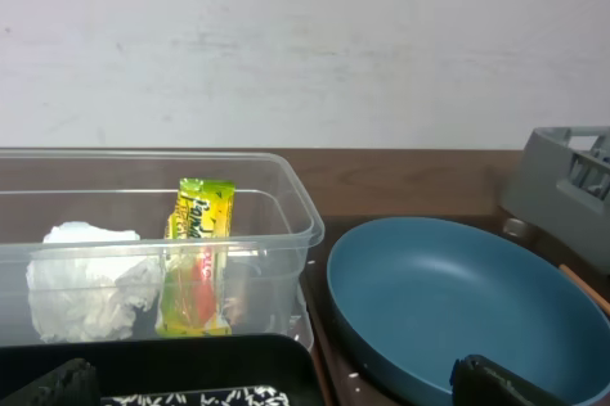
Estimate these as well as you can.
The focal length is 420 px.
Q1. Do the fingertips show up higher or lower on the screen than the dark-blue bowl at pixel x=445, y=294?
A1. In the photo, the fingertips appear lower than the dark-blue bowl at pixel x=445, y=294.

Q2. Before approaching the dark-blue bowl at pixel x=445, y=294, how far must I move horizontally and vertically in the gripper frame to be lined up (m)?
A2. It's 0.15 meters right and 0.14 meters down in the gripper's frame.

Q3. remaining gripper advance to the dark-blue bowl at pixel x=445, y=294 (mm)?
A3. Close to 234 millimeters.

